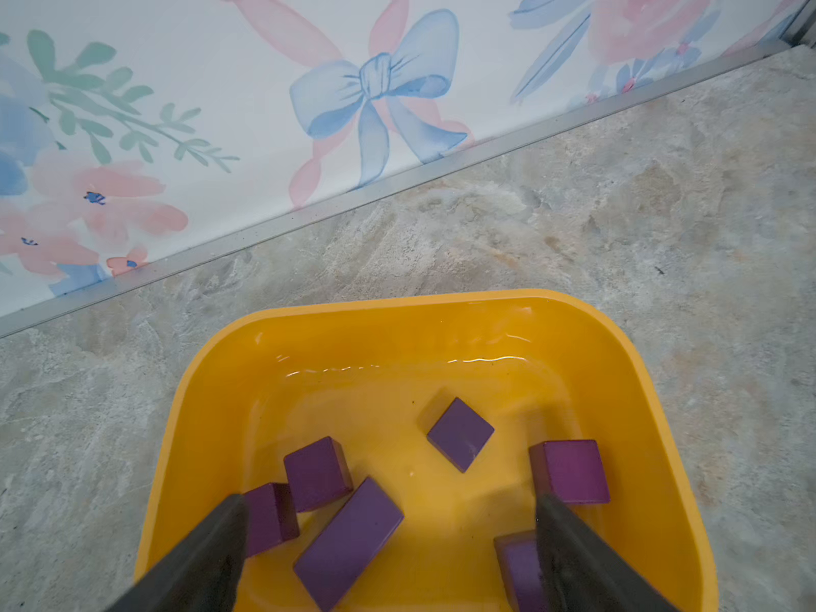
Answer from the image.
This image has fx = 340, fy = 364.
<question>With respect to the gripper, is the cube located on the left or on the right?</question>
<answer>Right, that's it.</answer>
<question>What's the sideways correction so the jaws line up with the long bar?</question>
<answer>My estimate is 2.4 cm to the left.</answer>
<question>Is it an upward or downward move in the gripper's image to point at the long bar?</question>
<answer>I'd say down.</answer>
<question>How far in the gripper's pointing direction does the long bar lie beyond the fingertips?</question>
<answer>The long bar is 5.0 cm ahead.</answer>
